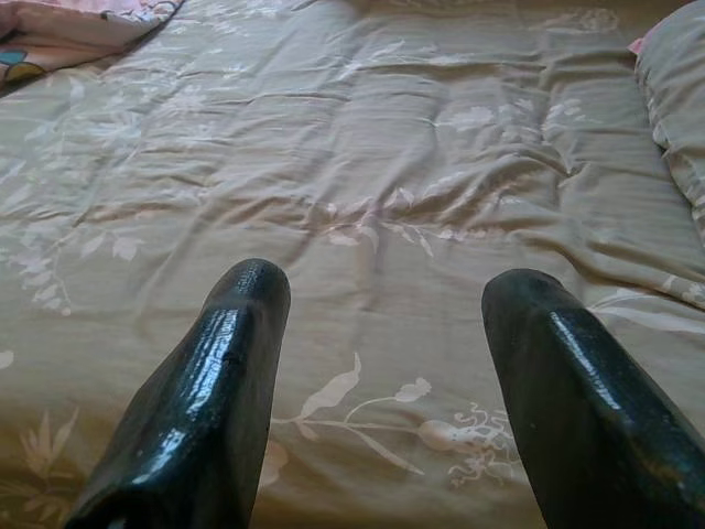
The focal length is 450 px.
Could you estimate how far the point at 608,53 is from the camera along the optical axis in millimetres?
641

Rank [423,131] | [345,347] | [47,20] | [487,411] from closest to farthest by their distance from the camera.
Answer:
[487,411], [345,347], [423,131], [47,20]

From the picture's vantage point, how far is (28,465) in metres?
0.368

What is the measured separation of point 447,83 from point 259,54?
32.8 cm

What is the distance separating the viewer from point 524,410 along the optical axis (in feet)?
0.275

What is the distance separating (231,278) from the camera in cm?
9.2

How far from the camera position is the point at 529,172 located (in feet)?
1.646

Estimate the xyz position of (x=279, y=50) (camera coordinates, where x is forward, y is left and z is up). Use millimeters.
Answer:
(751, 122, 361)

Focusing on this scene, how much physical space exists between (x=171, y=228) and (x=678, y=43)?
617 mm

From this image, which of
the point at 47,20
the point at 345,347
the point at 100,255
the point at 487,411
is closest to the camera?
the point at 487,411

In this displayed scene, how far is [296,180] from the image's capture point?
527 millimetres

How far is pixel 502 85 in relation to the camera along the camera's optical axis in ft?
2.055

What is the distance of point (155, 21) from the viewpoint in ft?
2.720

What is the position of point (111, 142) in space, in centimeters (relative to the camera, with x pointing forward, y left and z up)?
(61.5, 33.4, 16.7)

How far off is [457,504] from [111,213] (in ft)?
1.546

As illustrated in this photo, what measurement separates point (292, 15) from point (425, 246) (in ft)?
2.030

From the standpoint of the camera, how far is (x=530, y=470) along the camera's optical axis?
0.081 meters

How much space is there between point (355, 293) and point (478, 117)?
327 millimetres

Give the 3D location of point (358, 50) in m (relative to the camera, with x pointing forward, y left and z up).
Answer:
(0.729, -0.012, 0.351)

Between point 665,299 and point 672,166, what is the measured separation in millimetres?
184

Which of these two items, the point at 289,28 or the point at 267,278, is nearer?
the point at 267,278

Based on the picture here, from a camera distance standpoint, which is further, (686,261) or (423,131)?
(423,131)

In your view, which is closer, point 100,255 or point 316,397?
point 316,397
